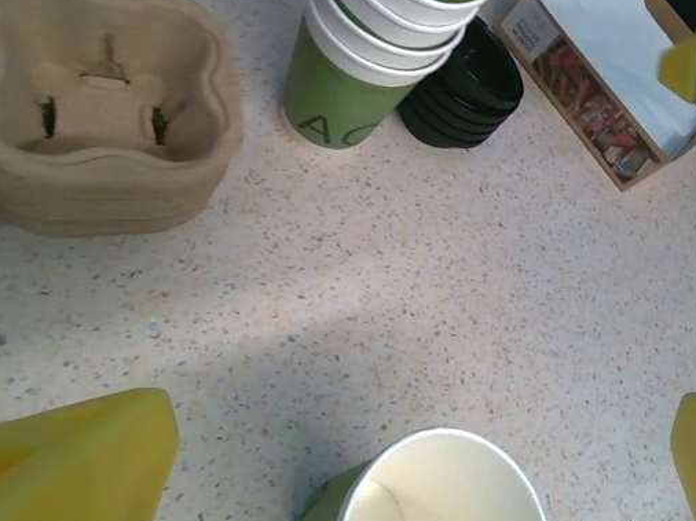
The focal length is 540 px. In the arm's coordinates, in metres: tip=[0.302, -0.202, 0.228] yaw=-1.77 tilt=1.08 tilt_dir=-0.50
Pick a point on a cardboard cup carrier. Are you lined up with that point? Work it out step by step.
Cardboard cup carrier: at (101, 127)
Going straight down, the gripper lands at: (214, 488)
Offset right in the picture ≈ -0.089 m
Offset up in the picture ≈ 0.145 m
Picture right, in the arm's axes = (cos(yaw), sin(yaw)) = (cos(-1.77), sin(-1.77)) = (-0.198, -0.980)
Picture up, in the arm's axes = (-sin(yaw), cos(yaw)) = (0.980, -0.198)
Move = offset right × picture right + offset up × picture up = -0.089 × (-0.198, -0.980) + 0.145 × (0.980, -0.198) = (0.160, 0.059) m
New position = tip + move = (0.302, -0.202) + (0.160, 0.059) = (0.462, -0.143) m
Length of the move = √(0.160² + 0.059²) = 0.171 m
Lined up (within 0.02 m)? 0.171 ≥ 0.02, so no
